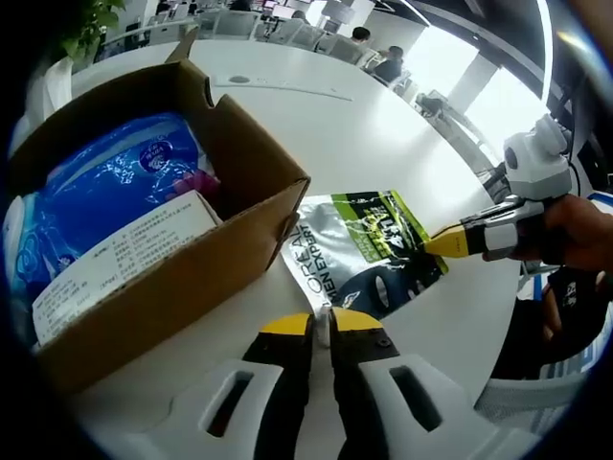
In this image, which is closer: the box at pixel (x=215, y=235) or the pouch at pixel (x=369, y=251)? The box
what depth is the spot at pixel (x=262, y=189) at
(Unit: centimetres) 8.0 centimetres
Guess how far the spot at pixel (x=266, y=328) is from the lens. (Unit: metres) 0.085 metres
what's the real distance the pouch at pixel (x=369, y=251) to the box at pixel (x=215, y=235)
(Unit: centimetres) 14.1 centimetres
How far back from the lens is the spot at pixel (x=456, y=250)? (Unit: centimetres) 15.6 centimetres
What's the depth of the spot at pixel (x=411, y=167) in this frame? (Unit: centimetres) 29.9 centimetres
